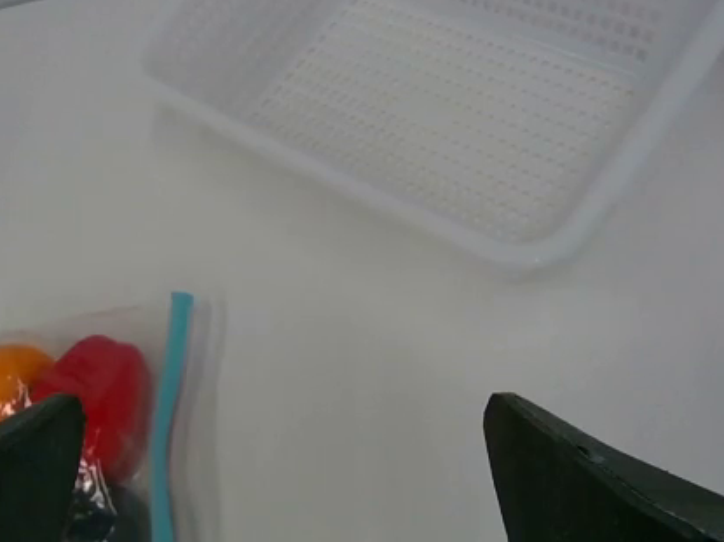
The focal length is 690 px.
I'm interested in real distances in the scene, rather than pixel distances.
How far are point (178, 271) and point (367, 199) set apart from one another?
0.191 meters

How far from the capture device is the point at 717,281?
17.41 inches

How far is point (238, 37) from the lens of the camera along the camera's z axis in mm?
553

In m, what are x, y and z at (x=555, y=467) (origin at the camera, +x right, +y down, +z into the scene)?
(0.031, 0.032, 0.113)

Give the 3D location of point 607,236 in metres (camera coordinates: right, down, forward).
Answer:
(0.162, -0.022, 0.470)

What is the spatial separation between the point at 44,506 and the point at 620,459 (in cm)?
10.0

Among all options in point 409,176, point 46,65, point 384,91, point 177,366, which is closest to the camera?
point 177,366

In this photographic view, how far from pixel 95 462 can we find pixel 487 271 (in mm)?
281

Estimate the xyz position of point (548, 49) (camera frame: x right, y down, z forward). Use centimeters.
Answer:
(14.1, -16.8, 54.6)

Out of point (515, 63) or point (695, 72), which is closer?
point (695, 72)

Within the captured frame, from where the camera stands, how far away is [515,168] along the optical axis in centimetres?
50.2

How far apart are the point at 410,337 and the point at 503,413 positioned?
31.6 centimetres

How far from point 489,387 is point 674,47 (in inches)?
9.90

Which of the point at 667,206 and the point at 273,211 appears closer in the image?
the point at 667,206

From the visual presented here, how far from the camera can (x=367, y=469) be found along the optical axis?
42.0cm

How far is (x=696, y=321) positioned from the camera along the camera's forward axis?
432mm

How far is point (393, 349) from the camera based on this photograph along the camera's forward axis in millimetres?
455

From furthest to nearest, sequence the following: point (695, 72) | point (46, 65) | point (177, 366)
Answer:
point (46, 65), point (177, 366), point (695, 72)

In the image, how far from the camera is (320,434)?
1.428 feet

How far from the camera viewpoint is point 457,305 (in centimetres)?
46.3

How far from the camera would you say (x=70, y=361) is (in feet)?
1.374

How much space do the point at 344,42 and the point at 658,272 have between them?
1.029 ft

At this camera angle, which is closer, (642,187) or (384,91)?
(642,187)
